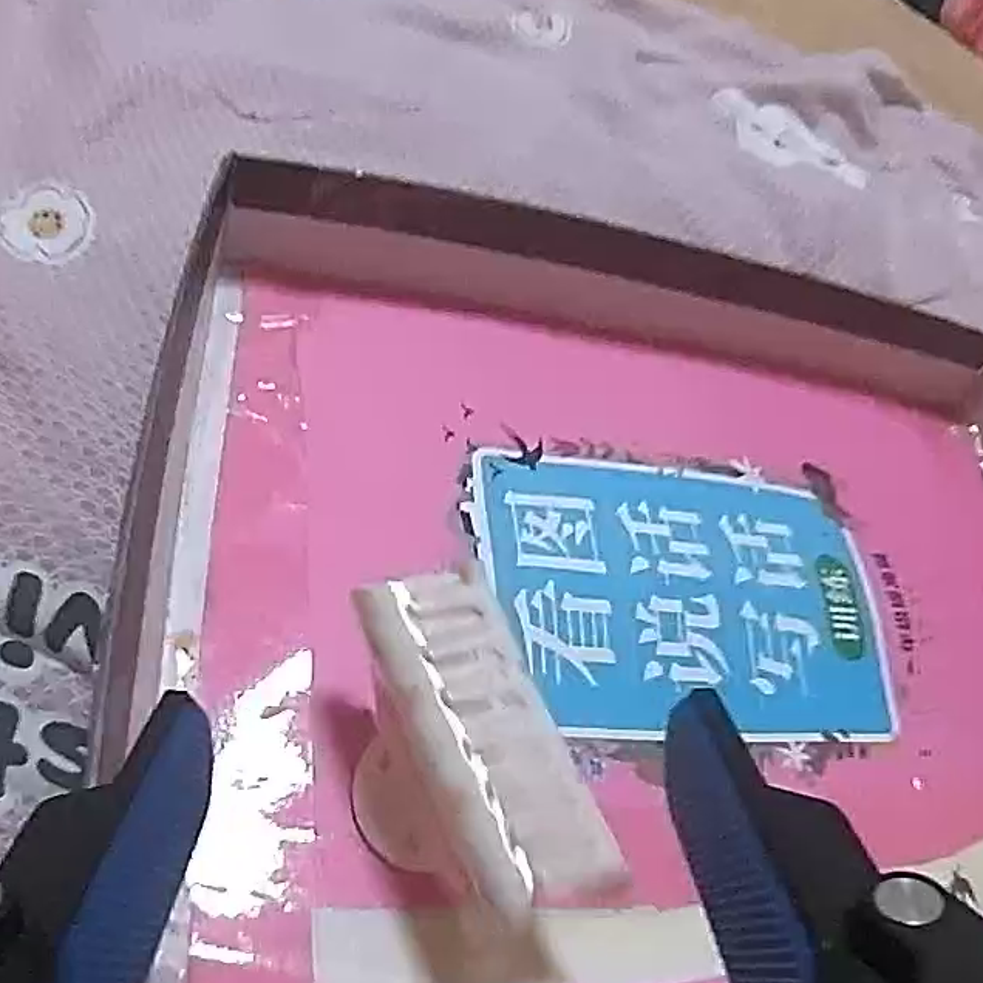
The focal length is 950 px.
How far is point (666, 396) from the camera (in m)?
0.298
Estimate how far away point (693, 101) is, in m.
0.442
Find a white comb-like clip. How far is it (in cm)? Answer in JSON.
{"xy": [507, 819], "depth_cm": 15.8}
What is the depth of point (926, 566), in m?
0.284
